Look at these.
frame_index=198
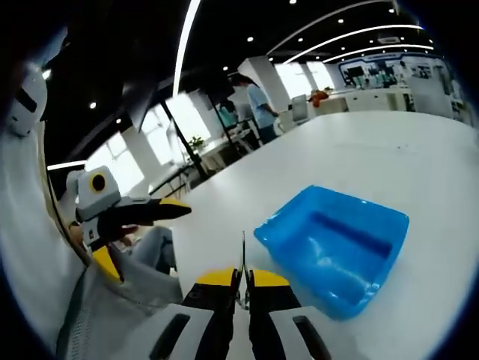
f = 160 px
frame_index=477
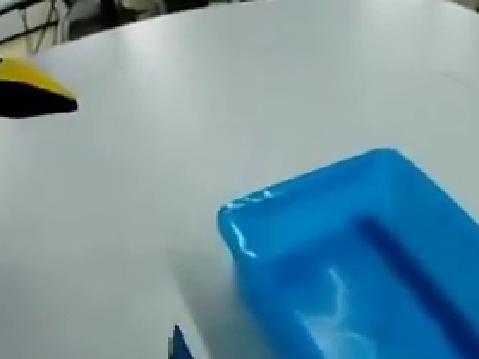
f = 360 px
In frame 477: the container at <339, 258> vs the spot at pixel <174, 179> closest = the container at <339, 258>
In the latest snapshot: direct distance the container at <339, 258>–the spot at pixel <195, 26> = 50 cm
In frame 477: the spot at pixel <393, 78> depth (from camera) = 41 cm
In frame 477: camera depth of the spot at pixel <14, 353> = 16 cm
